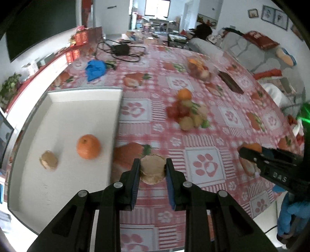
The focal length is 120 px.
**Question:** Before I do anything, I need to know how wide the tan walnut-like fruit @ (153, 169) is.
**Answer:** 2.2 centimetres

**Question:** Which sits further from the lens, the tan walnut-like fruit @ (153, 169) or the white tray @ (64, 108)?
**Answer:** The white tray

